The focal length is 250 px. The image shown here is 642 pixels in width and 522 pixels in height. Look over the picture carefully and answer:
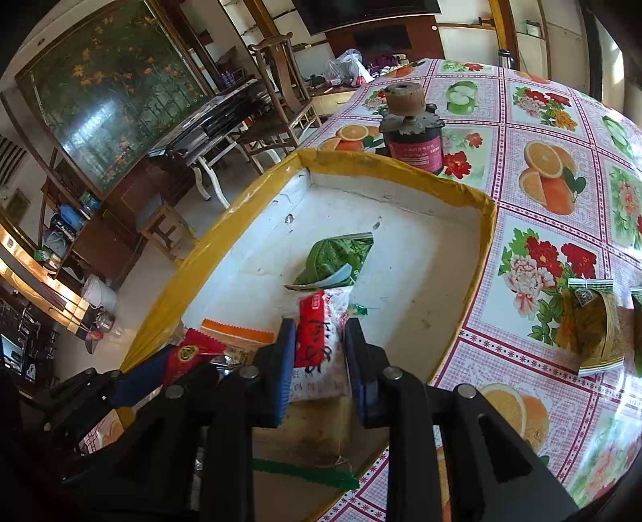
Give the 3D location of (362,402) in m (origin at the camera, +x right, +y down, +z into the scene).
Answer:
(0.014, 0.043, 0.068)

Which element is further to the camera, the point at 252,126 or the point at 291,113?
the point at 252,126

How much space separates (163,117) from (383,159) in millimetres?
3033

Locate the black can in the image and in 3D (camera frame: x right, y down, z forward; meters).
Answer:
(413,151), at (0.082, -0.099, 0.187)

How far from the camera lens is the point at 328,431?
90mm

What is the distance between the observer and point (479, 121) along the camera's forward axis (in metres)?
0.207

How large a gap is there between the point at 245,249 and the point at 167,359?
0.412ft

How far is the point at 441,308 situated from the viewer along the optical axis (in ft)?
0.458

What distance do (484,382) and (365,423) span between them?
93 millimetres

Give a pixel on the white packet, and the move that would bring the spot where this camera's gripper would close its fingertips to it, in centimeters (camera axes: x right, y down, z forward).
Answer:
(319, 345), offset (-0.1, -0.1, -2.5)

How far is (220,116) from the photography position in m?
1.213

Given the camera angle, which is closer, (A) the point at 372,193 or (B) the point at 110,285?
(A) the point at 372,193

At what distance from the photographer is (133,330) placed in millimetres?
1493

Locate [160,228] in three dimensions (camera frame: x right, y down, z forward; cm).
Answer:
(-134.6, -31.0, 178.2)

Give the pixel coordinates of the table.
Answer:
(521, 121)

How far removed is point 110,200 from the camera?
1.798 metres

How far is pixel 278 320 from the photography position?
179mm

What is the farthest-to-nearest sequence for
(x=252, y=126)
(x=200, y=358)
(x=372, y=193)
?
(x=252, y=126) → (x=372, y=193) → (x=200, y=358)

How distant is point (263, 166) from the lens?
6.167 feet

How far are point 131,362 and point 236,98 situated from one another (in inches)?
63.41
